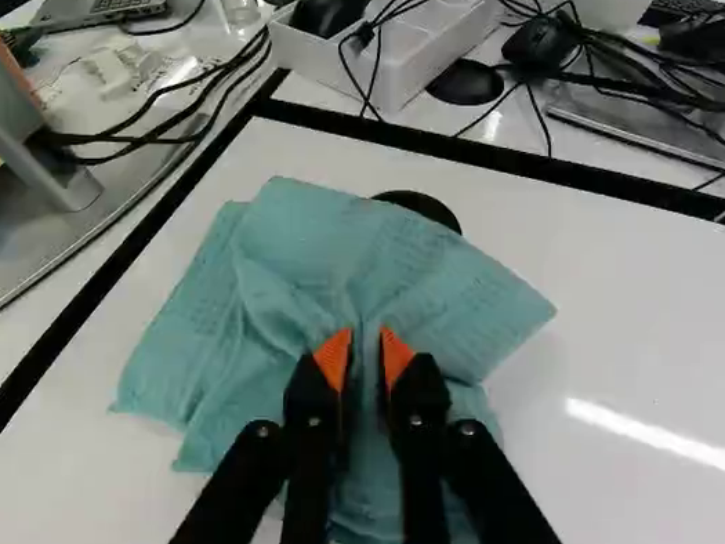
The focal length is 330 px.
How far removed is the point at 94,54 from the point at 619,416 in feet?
2.448

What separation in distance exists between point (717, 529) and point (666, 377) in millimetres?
83

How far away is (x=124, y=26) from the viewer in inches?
21.81

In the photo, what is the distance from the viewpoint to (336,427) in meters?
0.119

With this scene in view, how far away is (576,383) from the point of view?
202 mm

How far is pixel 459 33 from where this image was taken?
1.165ft

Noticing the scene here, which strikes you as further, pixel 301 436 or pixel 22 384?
pixel 22 384

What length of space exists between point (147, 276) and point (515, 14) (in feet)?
1.619

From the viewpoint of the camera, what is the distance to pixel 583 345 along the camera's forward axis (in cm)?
21.5

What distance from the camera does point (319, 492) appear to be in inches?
3.80

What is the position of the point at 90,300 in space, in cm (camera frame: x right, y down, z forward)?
(-23.8, 2.5, 28.3)

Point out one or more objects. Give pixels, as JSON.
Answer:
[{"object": "green towel", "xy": [363, 258]}]

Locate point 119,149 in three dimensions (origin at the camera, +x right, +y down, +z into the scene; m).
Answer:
(-0.262, -0.131, 0.358)

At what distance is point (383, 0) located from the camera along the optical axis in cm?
36.3

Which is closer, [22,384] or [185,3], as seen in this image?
[22,384]

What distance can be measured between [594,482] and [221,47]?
0.658 metres

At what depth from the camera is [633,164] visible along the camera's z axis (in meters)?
0.302

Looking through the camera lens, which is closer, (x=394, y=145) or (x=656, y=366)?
(x=656, y=366)
